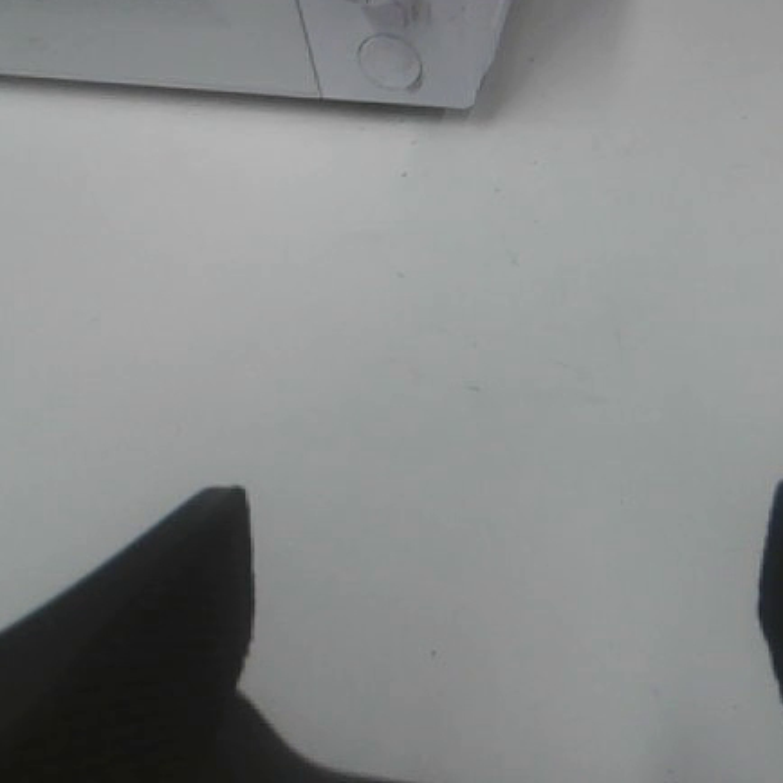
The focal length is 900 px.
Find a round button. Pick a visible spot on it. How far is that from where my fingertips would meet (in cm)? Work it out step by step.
Where the fingertips would meet: pixel (506, 548), depth ≈ 12.0 cm
Round button: pixel (388, 60), depth ≈ 49.7 cm
Ahead = object depth - fingertip depth = 49.7 - 12.0 = 37.7 cm
Right of the fingertips ≈ -6.4 cm
Down from the fingertips ≈ -17.1 cm
Straight-line distance = sqrt(ahead^2 + right^2 + down^2) = sqrt(37.7^2 + (-6.4)^2 + (-17.1)^2) = 41.9 cm
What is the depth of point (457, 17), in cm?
47.1
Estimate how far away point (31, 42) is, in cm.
52.6
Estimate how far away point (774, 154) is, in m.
0.501
